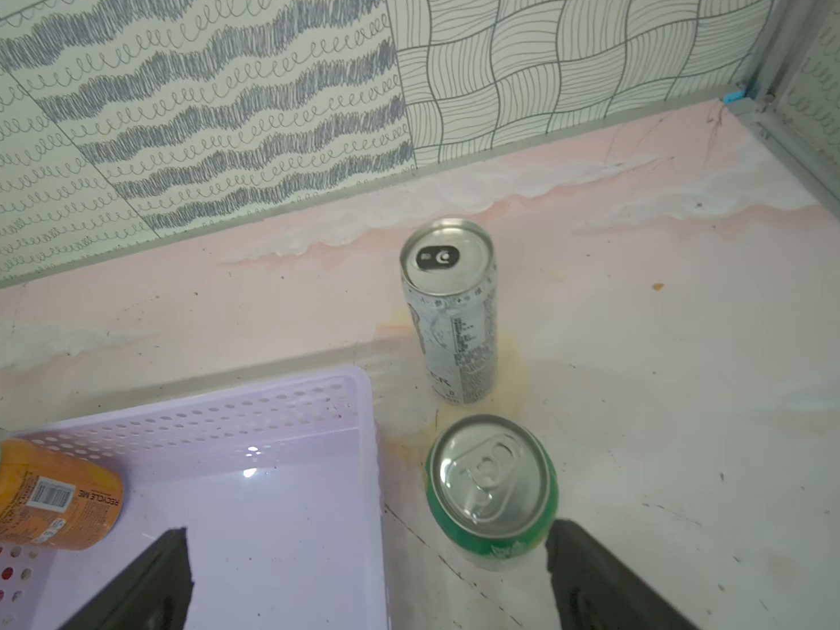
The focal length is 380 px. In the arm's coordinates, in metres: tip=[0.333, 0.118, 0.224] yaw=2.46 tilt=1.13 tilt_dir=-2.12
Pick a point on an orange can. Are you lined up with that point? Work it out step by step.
Orange can: at (15, 492)
Where the gripper would land if it went straight down: (451, 603)
Offset right in the picture ≈ -0.292 m
Offset up in the picture ≈ 0.058 m
Picture right, in the arm's axes = (cos(yaw), sin(yaw)) = (cos(2.46), sin(2.46)) = (-0.777, 0.630)
Picture up, in the arm's axes = (-sin(yaw), cos(yaw)) = (-0.630, -0.777)
Move = offset right · picture right + offset up · picture up = -0.292 · (-0.777, 0.630) + 0.058 · (-0.630, -0.777) = (0.190, -0.229) m
Goal = tip + move = (0.333, 0.118) + (0.190, -0.229) = (0.523, -0.111) m
Distance to move = √(0.190² + (-0.229)²) = 0.298 m
Lined up (within 0.02 m)? 0.298 ≥ 0.02, so no
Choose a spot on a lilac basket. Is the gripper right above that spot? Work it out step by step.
Lilac basket: at (251, 466)
Where the gripper would land if it went straight down: (451, 603)
Offset right in the picture ≈ -0.166 m
Offset up in the picture ≈ 0.097 m
Picture right, in the arm's axes = (cos(yaw), sin(yaw)) = (cos(2.46), sin(2.46)) = (-0.777, 0.630)
Picture up, in the arm's axes = (-sin(yaw), cos(yaw)) = (-0.630, -0.777)
Move = offset right · picture right + offset up · picture up = -0.166 · (-0.777, 0.630) + 0.097 · (-0.630, -0.777) = (0.068, -0.180) m
Goal = tip + move = (0.333, 0.118) + (0.068, -0.180) = (0.401, -0.062) m
Distance to move = √(0.068² + (-0.180)²) = 0.192 m
Lined up (within 0.02 m)? 0.192 ≥ 0.02, so no
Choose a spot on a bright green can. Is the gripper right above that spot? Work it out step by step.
Bright green can: at (491, 468)
Where the gripper would land if it went straight down: (451, 603)
Offset right in the picture ≈ 0.035 m
Offset up in the picture ≈ 0.045 m
Picture right, in the arm's axes = (cos(yaw), sin(yaw)) = (cos(2.46), sin(2.46)) = (-0.777, 0.630)
Picture up, in the arm's axes = (-sin(yaw), cos(yaw)) = (-0.630, -0.777)
Move = offset right · picture right + offset up · picture up = 0.035 · (-0.777, 0.630) + 0.045 · (-0.630, -0.777) = (-0.056, -0.013) m
Goal = tip + move = (0.333, 0.118) + (-0.056, -0.013) = (0.277, 0.105) m
Distance to move = √((-0.056)² + (-0.013)²) = 0.057 m
Lined up (within 0.02 m)? 0.057 ≥ 0.02, so no
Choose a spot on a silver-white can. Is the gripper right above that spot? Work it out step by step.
Silver-white can: at (449, 264)
Where the gripper would land if it went straight down: (451, 603)
Offset right in the picture ≈ 0.030 m
Offset up in the picture ≈ 0.141 m
Picture right, in the arm's axes = (cos(yaw), sin(yaw)) = (cos(2.46), sin(2.46)) = (-0.777, 0.630)
Picture up, in the arm's axes = (-sin(yaw), cos(yaw)) = (-0.630, -0.777)
Move = offset right · picture right + offset up · picture up = 0.030 · (-0.777, 0.630) + 0.141 · (-0.630, -0.777) = (-0.112, -0.091) m
Goal = tip + move = (0.333, 0.118) + (-0.112, -0.091) = (0.221, 0.027) m
Distance to move = √((-0.112)² + (-0.091)²) = 0.144 m
Lined up (within 0.02 m)? 0.144 ≥ 0.02, so no
